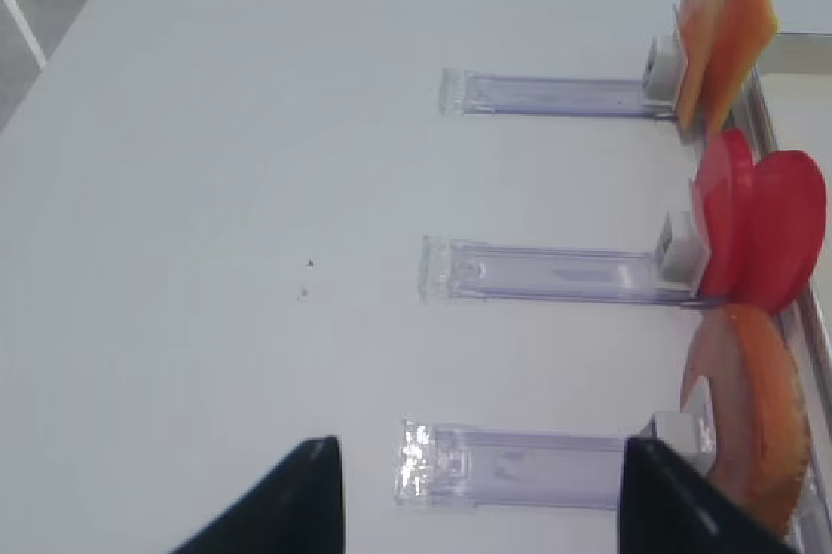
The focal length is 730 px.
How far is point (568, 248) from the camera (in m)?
0.409
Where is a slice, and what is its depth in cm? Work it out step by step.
Pixel: (737, 348)
Opposite edges: (714, 311), (787, 529)
Span in pixels = sqrt((787 - 714)**2 + (529 - 311)**2) = 230 px
True span ~ 8.3 cm
Depth = focal length * true span / span in pixels = 730 * 8.3 / 230 = 26.3 cm
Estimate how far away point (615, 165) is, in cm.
44.8
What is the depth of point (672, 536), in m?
0.092
